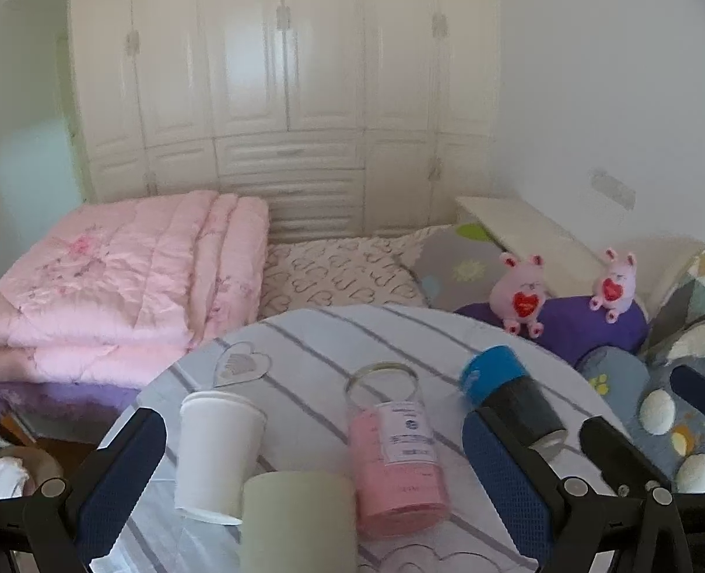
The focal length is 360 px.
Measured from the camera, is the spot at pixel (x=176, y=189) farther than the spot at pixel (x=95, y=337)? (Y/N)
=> Y
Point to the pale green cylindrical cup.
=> (x=300, y=548)
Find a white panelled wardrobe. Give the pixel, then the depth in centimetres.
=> (x=285, y=70), 152.8 cm
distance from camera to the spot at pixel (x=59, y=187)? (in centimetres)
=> 211.4 cm
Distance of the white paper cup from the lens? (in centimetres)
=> 21.4 cm
